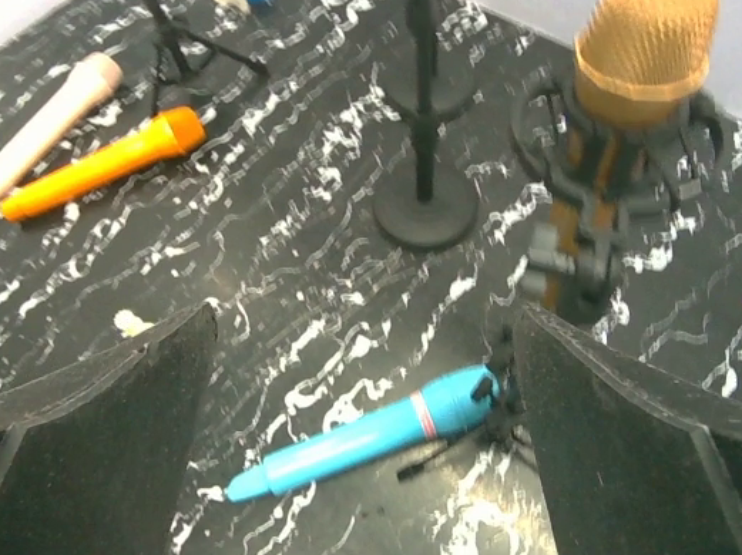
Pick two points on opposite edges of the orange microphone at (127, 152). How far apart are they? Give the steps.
Real size ≈ 23.6 cm
Edges: (0, 206), (201, 122)
Size in the image = √((201 - 0)² + (206 - 122)²) = 218 px
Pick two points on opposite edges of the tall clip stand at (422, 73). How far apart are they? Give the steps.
Real size ≈ 10.3 cm
Edges: (385, 73), (472, 73)
Size in the image = 472 - 385 = 87 px
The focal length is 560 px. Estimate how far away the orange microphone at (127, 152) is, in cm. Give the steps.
Depth = focal length × real size / size in the image = 560 × 23.6 / 218 = 60.6 cm
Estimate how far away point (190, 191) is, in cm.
62.3
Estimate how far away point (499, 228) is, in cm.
56.5
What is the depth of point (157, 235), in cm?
59.8
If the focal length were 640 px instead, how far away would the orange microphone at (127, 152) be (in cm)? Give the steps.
Depth = focal length × real size / size in the image = 640 × 23.6 / 218 = 69.3 cm
